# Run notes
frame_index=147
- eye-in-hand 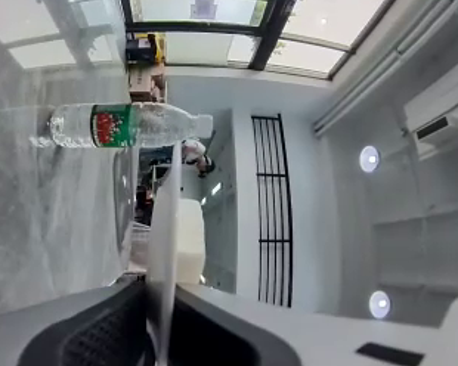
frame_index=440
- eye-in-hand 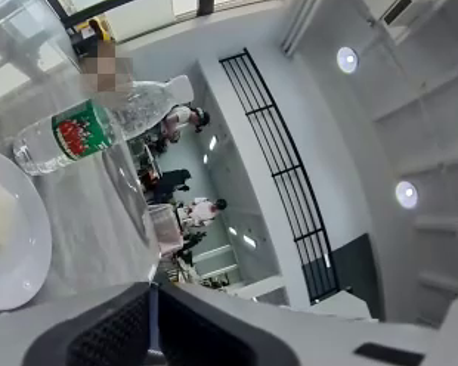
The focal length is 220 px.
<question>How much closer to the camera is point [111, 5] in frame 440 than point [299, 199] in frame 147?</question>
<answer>2.91 m</answer>
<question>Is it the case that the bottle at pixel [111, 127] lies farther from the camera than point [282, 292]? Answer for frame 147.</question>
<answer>no</answer>
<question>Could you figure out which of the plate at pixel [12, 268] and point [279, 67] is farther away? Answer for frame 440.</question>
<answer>point [279, 67]</answer>
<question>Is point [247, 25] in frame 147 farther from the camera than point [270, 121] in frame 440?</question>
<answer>no</answer>
